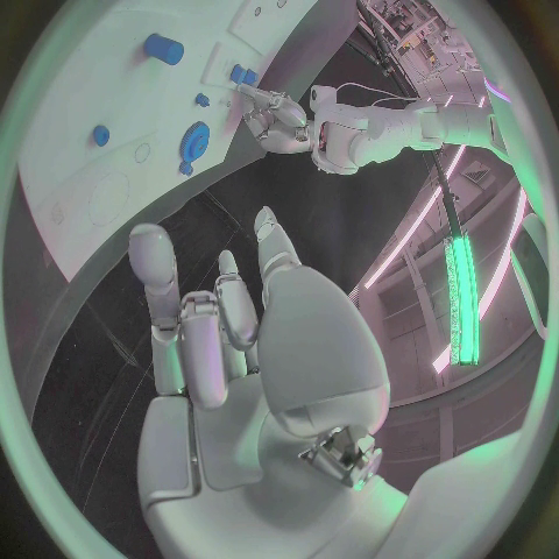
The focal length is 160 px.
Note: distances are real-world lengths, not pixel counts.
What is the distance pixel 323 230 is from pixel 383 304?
2.255m

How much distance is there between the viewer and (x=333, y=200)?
0.984 meters

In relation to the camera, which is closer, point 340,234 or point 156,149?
point 156,149

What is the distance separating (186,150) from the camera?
19.5cm

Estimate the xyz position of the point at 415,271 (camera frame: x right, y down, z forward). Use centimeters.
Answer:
(229.6, -9.2, 194.5)

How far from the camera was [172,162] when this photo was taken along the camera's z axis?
19.9 centimetres

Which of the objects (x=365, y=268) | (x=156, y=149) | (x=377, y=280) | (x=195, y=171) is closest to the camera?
(x=156, y=149)

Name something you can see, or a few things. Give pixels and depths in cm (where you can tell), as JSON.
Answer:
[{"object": "board", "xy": [105, 82]}, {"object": "gear", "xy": [196, 140], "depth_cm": 19.5}]

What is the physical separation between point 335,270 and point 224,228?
2.959 feet

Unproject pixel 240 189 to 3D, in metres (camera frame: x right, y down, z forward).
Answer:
(-0.221, -0.473, 0.955)

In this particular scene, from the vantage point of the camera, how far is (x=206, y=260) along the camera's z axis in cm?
84.6

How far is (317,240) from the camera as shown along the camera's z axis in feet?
3.680

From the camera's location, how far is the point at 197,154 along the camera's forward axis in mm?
218

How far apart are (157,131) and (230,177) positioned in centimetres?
87.5

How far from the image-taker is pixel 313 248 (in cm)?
115.1

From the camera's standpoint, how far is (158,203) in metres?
0.234

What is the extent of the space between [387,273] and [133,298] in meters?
3.231

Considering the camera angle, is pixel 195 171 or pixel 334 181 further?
pixel 334 181
